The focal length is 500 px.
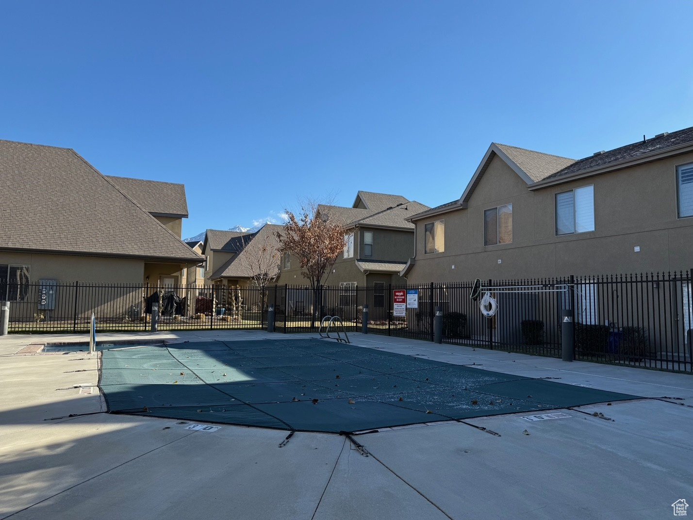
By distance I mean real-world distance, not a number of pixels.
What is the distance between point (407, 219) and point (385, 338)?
7.95m

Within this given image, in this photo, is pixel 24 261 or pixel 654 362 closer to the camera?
pixel 654 362

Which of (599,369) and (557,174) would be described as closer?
(599,369)

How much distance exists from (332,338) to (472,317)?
18.0 feet

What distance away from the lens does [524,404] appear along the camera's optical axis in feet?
23.6

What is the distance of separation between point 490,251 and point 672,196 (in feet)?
23.4

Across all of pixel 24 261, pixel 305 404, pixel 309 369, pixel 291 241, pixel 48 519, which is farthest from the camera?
pixel 291 241

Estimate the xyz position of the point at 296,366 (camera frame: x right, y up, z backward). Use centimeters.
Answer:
(-112, -240, -1123)

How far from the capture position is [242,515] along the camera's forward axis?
12.0 feet

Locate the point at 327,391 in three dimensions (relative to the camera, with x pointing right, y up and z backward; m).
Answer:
(-0.31, -2.18, -8.27)

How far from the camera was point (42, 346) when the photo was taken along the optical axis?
14.6 metres

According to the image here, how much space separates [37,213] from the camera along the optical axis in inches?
930

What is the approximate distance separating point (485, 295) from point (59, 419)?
1320 centimetres

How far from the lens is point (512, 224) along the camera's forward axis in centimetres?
1914

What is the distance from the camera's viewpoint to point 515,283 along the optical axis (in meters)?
17.0

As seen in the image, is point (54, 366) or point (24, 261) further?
point (24, 261)

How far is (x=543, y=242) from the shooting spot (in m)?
17.6

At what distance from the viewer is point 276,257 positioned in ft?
136

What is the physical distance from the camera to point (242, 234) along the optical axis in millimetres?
51438

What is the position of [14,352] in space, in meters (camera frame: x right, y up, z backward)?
(-8.70, -2.44, -13.07)

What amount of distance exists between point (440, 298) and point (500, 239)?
4.37 m

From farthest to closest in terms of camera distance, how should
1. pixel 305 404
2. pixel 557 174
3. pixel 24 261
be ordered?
pixel 24 261 > pixel 557 174 > pixel 305 404

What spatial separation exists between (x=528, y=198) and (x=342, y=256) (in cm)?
1544
